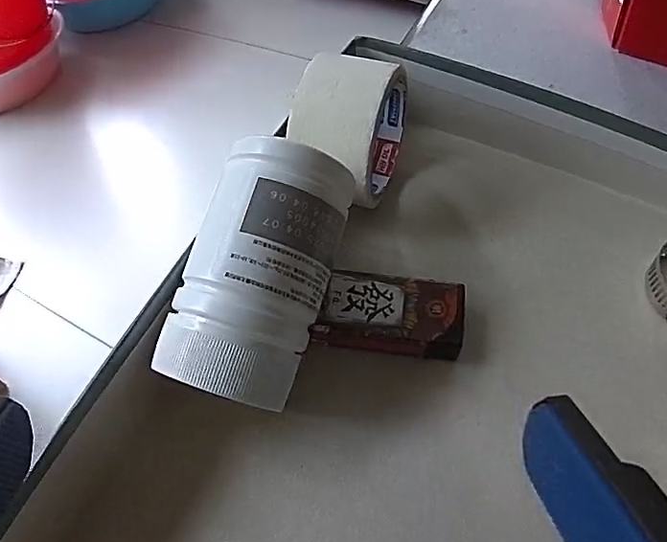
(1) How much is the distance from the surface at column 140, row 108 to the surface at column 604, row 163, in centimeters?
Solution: 102.7 cm.
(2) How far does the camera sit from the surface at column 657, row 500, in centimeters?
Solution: 7.6 cm.
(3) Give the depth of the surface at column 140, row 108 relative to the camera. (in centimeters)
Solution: 108.2 cm.
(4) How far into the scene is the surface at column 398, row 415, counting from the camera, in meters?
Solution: 0.171 m.
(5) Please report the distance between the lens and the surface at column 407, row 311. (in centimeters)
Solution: 18.0 cm.
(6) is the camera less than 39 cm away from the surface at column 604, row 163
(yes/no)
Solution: Yes.
